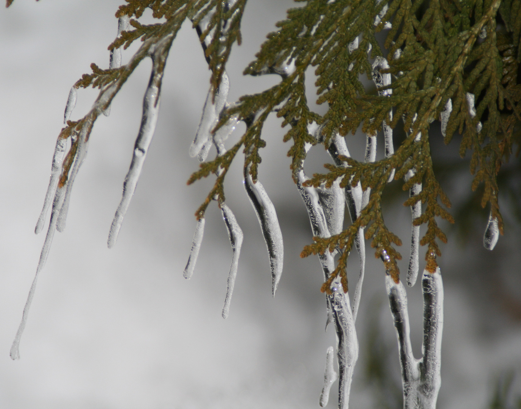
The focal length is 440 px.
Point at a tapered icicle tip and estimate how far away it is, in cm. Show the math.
Position in the image: (194, 249)
Edge pixels: (187, 279), (202, 217)
Apparent size = sqrt((202 - 187)^2 + (279 - 217)^2) = 64 px
Physical size ≈ 1.9 cm
Distance from the camera = focal length * physical size / apparent size = 440 * 1.9 / 64 = 13.1 cm
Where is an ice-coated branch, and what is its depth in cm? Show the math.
Position in the image: (139, 143)
Edge pixels: (110, 248), (160, 48)
Apparent size = sqrt((160 - 110)^2 + (248 - 48)^2) = 206 px
Physical size ≈ 5.3 cm
Distance from the camera = focal length * physical size / apparent size = 440 * 5.3 / 206 = 11.3 cm
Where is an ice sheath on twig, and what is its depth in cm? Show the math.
Position in the image: (431, 346)
Edge pixels: (421, 408), (424, 271)
Apparent size = sqrt((424 - 421)^2 + (408 - 271)^2) = 137 px
Physical size ≈ 4.1 cm
Distance from the camera = focal length * physical size / apparent size = 440 * 4.1 / 137 = 13.2 cm
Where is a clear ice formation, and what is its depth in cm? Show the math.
Position in the image: (336, 296)
Edge pixels: (307, 144), (347, 407)
Apparent size = sqrt((347 - 307)^2 + (407 - 144)^2) = 266 px
Physical size ≈ 8.0 cm
Distance from the camera = focal length * physical size / apparent size = 440 * 8.0 / 266 = 13.2 cm
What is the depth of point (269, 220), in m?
0.13
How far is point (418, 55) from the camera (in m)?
0.12
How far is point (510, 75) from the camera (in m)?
0.14
